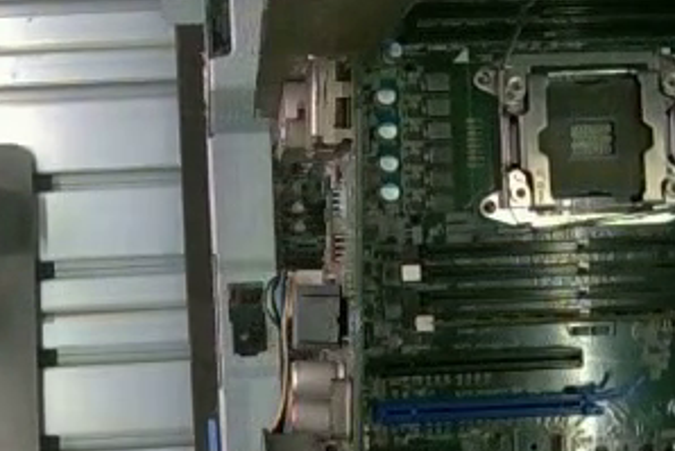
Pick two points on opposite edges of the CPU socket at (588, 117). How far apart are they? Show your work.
Actual size ≈ 7.4 cm
Opposite edges: (586, 53), (593, 222)
Apparent size = sqrt((593 - 586)^2 + (222 - 53)^2) = 169 px
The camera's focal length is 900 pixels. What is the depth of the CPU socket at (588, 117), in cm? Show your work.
Distance from the camera = focal length * actual size / apparent size = 900 * 7.4 / 169 = 39.4 cm
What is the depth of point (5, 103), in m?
0.402
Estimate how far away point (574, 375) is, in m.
0.395
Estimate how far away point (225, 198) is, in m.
0.240
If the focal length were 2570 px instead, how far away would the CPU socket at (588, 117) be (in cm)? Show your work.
Distance from the camera = focal length * actual size / apparent size = 2570 * 7.4 / 169 = 112.5 cm
